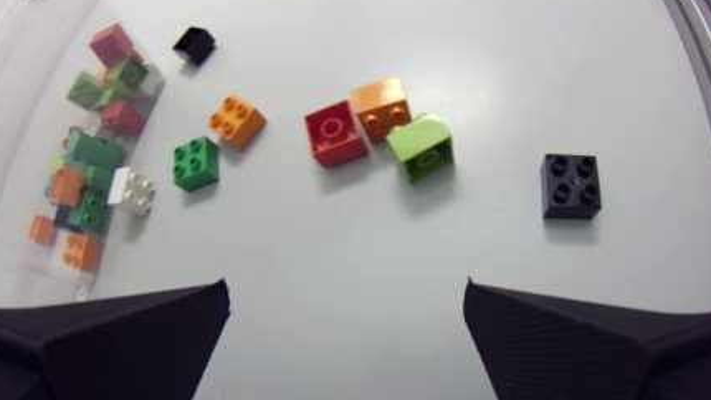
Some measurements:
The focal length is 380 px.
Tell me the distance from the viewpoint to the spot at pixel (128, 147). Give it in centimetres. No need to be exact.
about 30cm
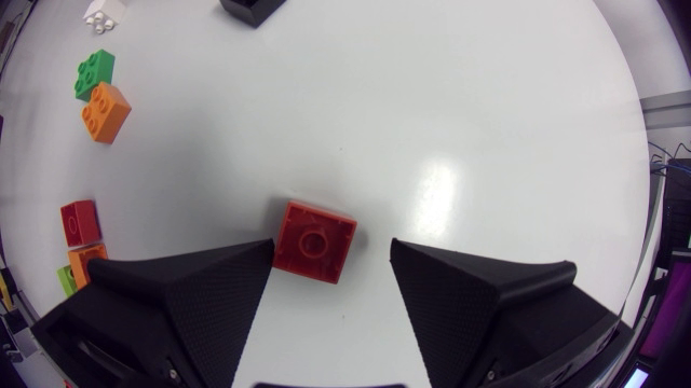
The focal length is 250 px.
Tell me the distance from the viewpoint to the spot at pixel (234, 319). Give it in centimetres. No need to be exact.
about 7cm
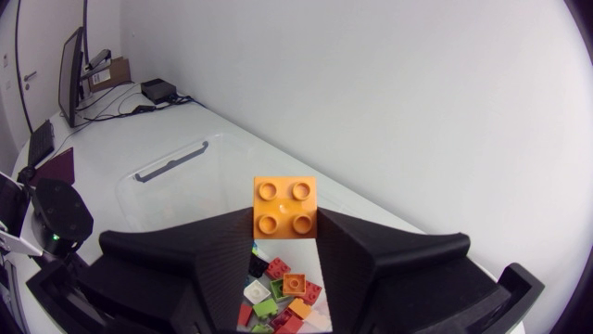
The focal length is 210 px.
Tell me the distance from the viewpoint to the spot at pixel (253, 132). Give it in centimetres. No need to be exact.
about 67cm
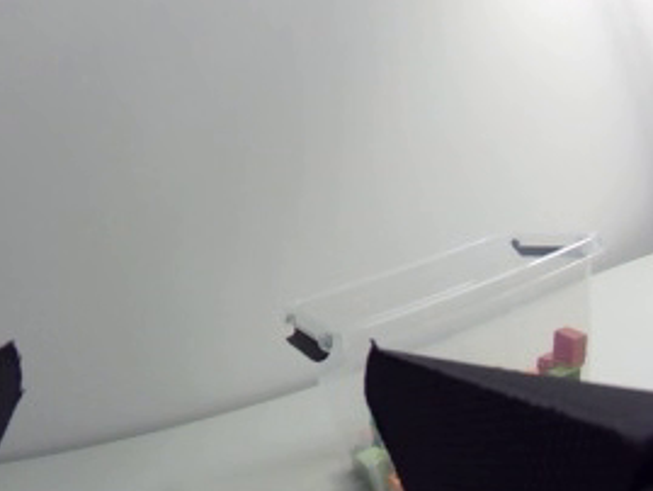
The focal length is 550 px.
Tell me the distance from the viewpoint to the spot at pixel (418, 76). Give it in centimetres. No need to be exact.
about 89cm
